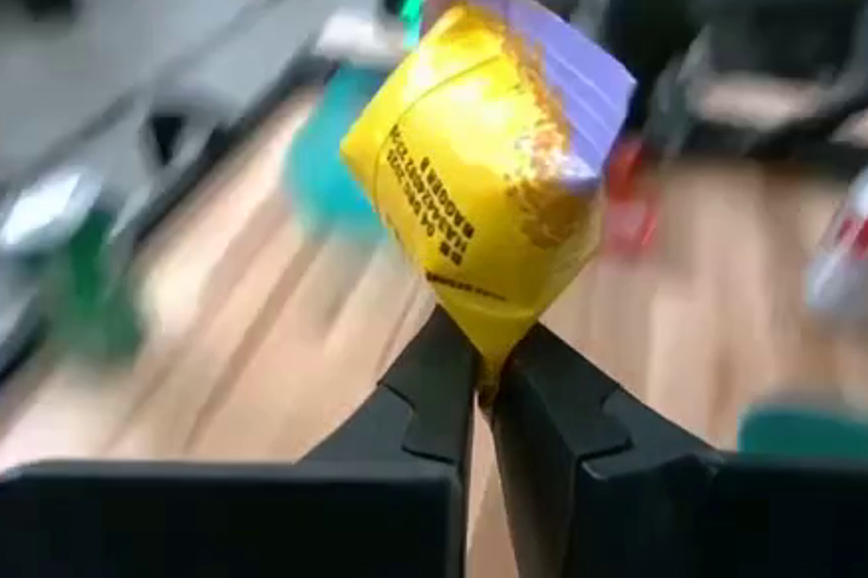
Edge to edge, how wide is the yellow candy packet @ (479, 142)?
About 1.5 inches.
